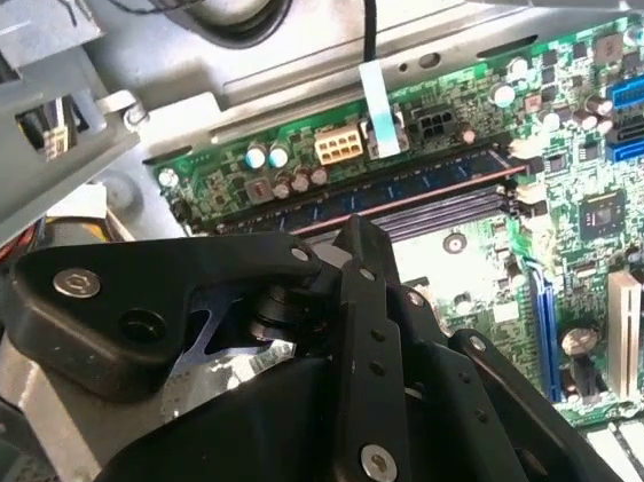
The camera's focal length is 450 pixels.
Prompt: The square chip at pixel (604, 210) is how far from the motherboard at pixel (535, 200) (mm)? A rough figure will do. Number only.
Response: 49

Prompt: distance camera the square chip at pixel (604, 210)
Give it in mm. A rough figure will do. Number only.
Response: 216

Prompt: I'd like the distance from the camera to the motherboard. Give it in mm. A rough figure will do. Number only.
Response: 194

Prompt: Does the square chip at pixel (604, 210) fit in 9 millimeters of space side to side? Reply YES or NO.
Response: NO

